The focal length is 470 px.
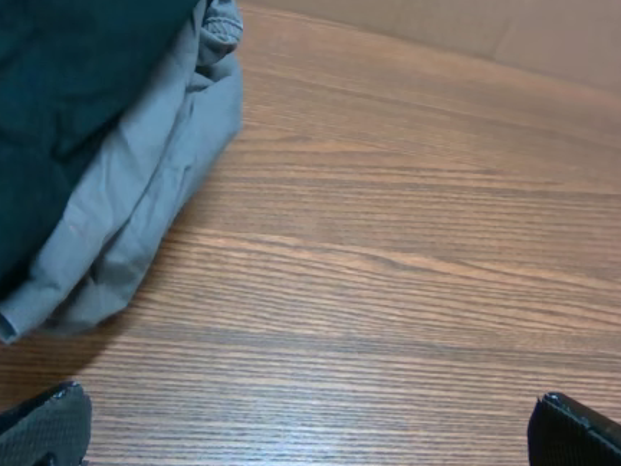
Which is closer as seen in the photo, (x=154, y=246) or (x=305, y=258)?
(x=154, y=246)

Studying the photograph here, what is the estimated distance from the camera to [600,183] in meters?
0.48

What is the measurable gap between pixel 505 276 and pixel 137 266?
0.26 m

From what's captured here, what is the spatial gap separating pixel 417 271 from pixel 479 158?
0.18m

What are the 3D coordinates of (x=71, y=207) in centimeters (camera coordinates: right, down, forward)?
(-8.6, -0.9, 16.8)

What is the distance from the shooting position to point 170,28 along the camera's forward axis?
0.630ft

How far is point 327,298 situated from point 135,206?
0.439ft

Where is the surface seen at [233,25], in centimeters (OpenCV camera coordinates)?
(-4.2, -11.3, 25.7)

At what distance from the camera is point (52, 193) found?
15.9cm

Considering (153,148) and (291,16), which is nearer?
(153,148)

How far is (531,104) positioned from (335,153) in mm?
320

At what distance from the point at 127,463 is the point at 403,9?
22.41 inches

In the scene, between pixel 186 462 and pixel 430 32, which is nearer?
pixel 186 462

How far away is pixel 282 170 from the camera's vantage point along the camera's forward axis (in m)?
0.35

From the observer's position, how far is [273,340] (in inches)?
9.98

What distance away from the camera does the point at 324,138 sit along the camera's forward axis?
1.308ft

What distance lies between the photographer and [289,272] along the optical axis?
0.29 metres

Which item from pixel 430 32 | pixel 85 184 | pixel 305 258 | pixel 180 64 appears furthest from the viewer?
pixel 430 32

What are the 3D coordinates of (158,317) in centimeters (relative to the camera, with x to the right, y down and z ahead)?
(-8.0, 4.4, 24.5)

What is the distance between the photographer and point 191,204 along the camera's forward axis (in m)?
0.31

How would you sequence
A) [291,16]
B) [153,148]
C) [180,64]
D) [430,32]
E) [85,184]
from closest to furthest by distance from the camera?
[85,184]
[153,148]
[180,64]
[291,16]
[430,32]

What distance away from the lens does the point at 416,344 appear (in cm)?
27.7
